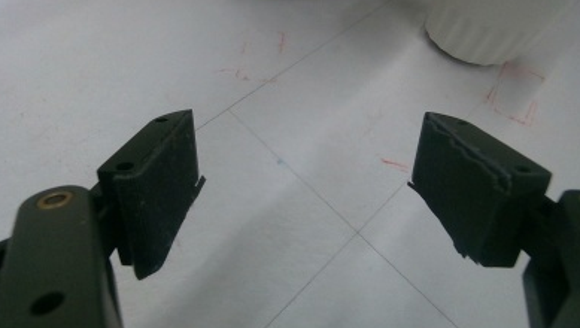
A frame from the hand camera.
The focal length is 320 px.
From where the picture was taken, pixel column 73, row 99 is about 0.171 m away.
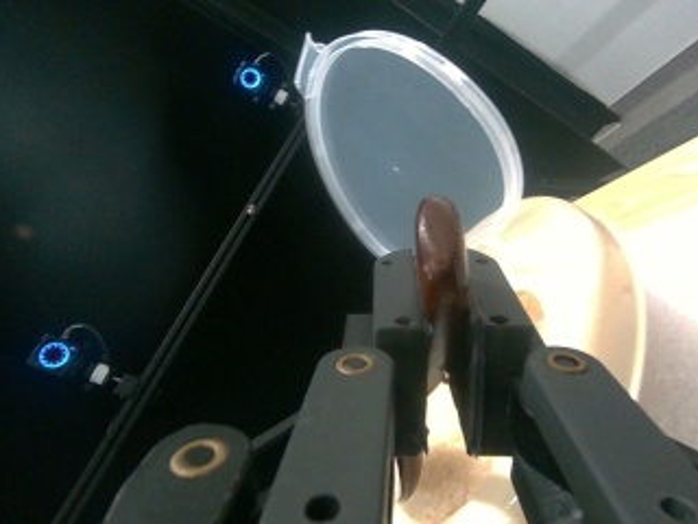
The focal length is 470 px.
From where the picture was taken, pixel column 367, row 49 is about 0.215 m away.
